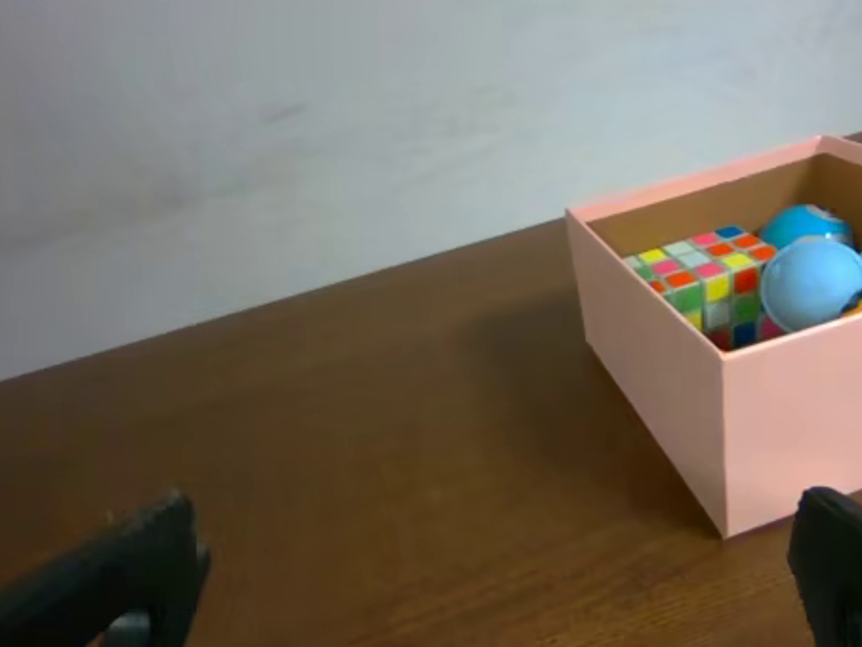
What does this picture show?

An open pink box holding a colourful puzzle cube and blue rounded objects sits on a brown surface by a pale wall, with dark gripper fingers at the lower edges.

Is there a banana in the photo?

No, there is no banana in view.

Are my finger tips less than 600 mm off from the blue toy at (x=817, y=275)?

yes

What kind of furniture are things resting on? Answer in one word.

Table

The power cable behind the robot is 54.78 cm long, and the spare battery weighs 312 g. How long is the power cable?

The power cable is 54.78 cm long.

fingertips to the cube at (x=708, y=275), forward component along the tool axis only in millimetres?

270 mm

